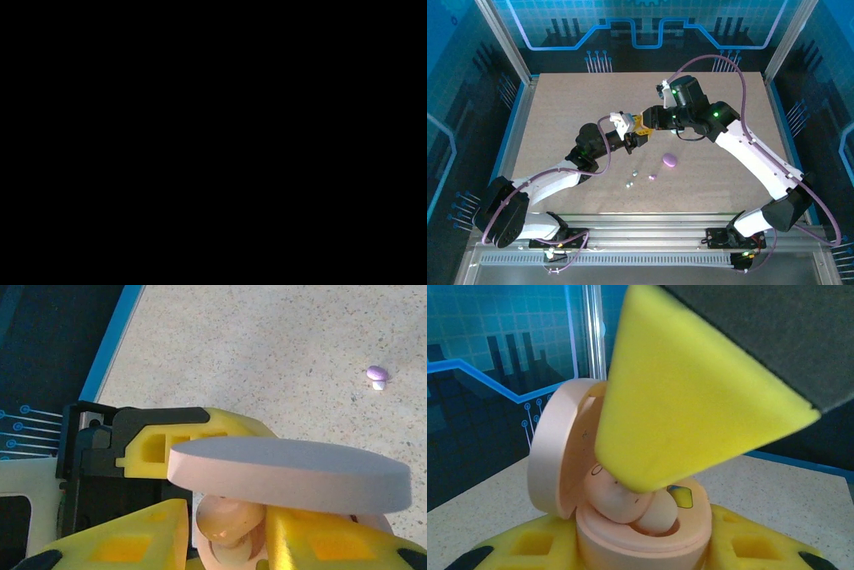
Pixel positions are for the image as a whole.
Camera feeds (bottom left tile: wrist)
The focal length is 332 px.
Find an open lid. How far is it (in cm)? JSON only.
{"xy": [288, 474], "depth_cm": 6.5}
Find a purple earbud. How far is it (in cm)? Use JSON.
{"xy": [376, 372], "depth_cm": 35.2}
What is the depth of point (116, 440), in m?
0.126
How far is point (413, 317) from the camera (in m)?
0.355
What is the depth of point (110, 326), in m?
0.715
